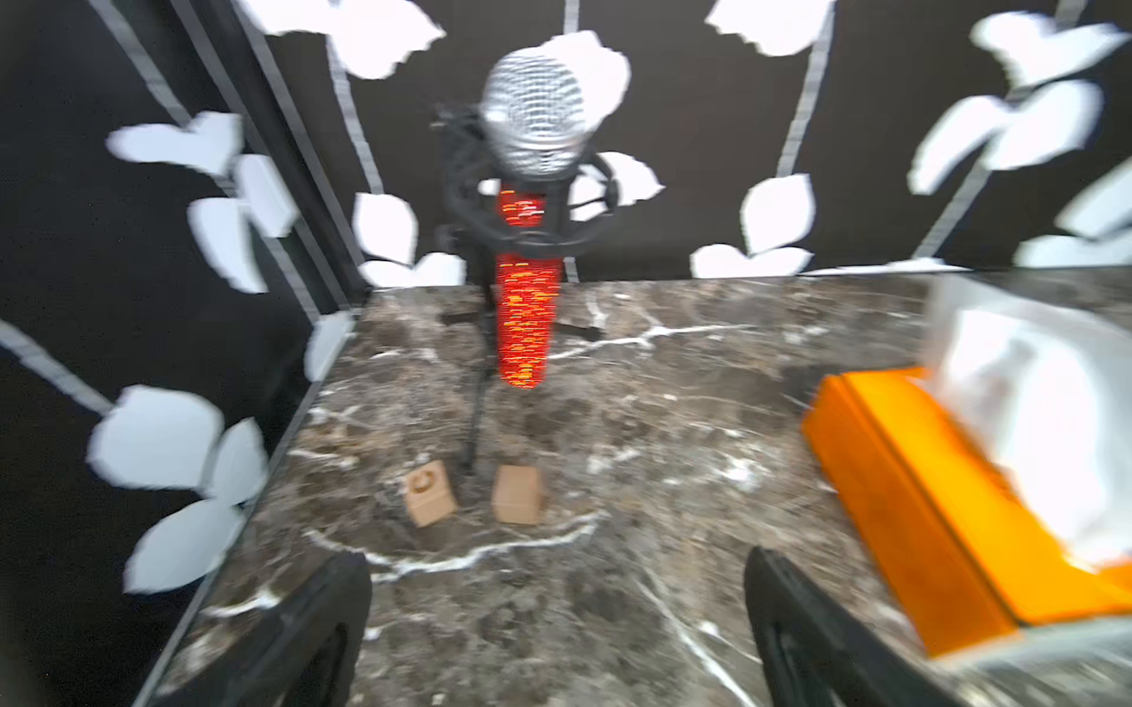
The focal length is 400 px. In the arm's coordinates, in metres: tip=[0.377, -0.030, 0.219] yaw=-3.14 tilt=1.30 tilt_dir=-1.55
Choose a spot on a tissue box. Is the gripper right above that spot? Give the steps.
Tissue box: at (980, 575)
Spot straight below the gripper: (575, 706)
Error right in the picture ≈ 0.207 m
Error up in the picture ≈ 0.037 m
Picture right, in the arm's axes = (cos(yaw), sin(yaw)) = (cos(-3.14), sin(-3.14)) = (-1.000, -0.002)
Picture up, in the arm's axes = (-sin(yaw), cos(yaw)) = (0.002, -1.000)
Move = error right × picture right + error up × picture up = 0.207 × (-1.000, -0.002) + 0.037 × (0.002, -1.000) = (-0.207, -0.037) m
New position = tip + move = (0.377, -0.030) + (-0.207, -0.037) = (0.170, -0.067) m
Length of the move = √((-0.207)² + (-0.037)²) = 0.210 m
Lined up (within 0.02 m)? 0.210 ≥ 0.02, so no
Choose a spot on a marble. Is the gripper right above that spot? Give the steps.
Marble: at (591, 607)
Spot straight below the gripper: (575, 706)
Error right in the picture ≈ 0.012 m
Error up in the picture ≈ 0.047 m
Picture right, in the arm's axes = (cos(yaw), sin(yaw)) = (cos(-3.14), sin(-3.14)) = (-1.000, -0.002)
Picture up, in the arm's axes = (-sin(yaw), cos(yaw)) = (0.002, -1.000)
Move = error right × picture right + error up × picture up = 0.012 × (-1.000, -0.002) + 0.047 × (0.002, -1.000) = (-0.012, -0.047) m
New position = tip + move = (0.377, -0.030) + (-0.012, -0.047) = (0.365, -0.077) m
Length of the move = √((-0.012)² + (-0.047)²) = 0.049 m
Lined up (within 0.02 m)? 0.049 ≥ 0.02, so no
